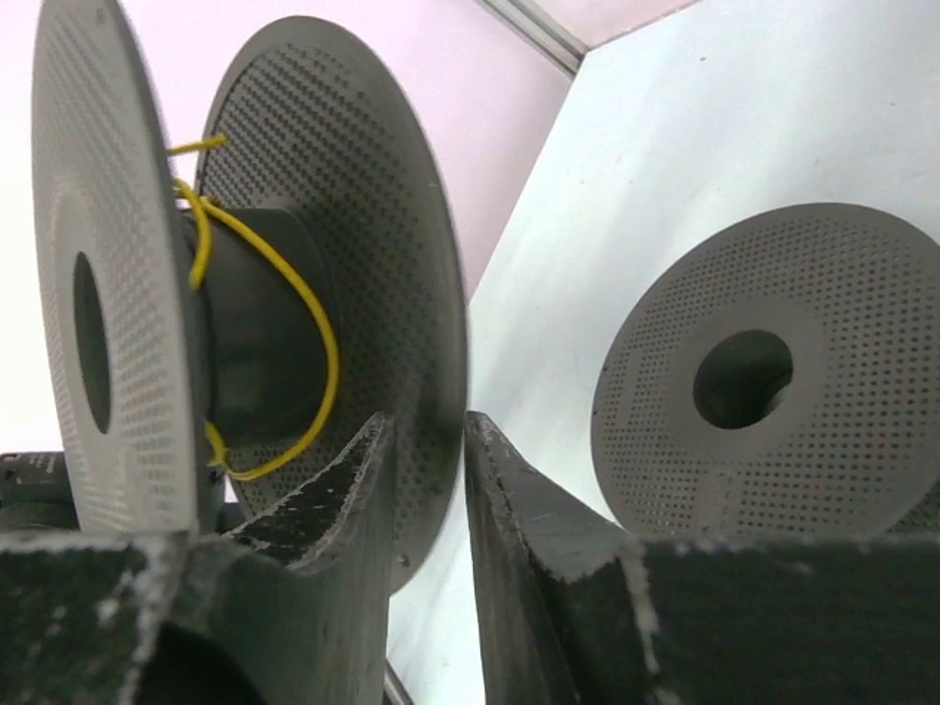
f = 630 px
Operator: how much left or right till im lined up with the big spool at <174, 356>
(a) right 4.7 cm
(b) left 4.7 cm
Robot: b
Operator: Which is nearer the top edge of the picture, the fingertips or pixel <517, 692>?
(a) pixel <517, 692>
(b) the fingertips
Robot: b
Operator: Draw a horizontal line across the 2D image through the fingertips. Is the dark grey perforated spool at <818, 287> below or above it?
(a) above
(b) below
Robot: a
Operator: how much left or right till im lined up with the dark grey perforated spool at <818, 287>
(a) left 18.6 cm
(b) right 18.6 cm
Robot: b
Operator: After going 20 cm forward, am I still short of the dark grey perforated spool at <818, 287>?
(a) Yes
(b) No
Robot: b
